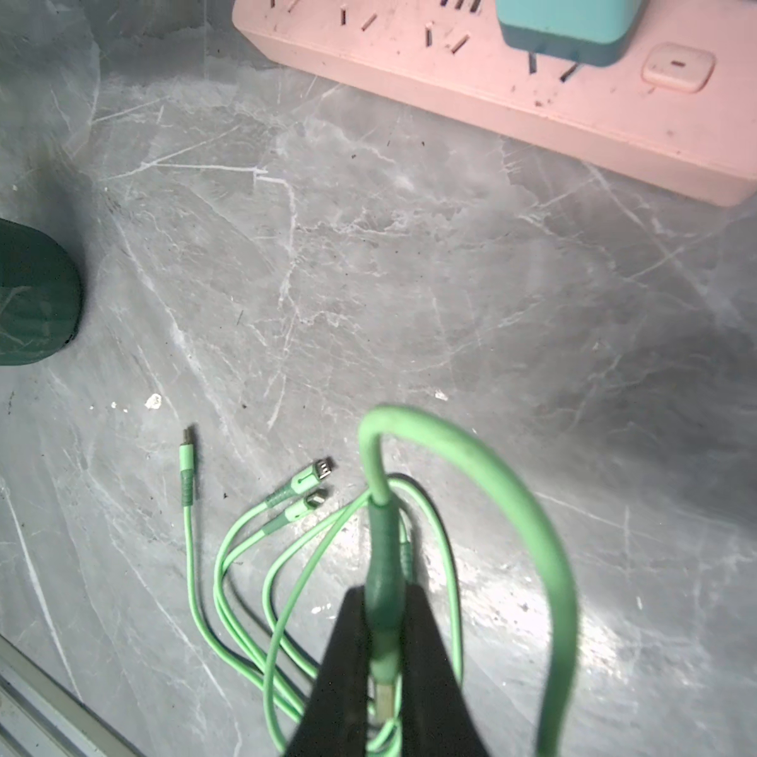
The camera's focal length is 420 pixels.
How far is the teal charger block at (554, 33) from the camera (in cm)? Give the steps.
True size ≈ 3.8 cm
Edge pixels: (503, 33), (632, 33)
Apparent size = 632 - 503 = 129 px
Distance from the camera = focal length · true size / apparent size = 420 · 3.8 / 129 = 12.4 cm
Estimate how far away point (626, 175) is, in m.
0.156
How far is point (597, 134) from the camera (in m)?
0.136
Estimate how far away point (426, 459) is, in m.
0.186
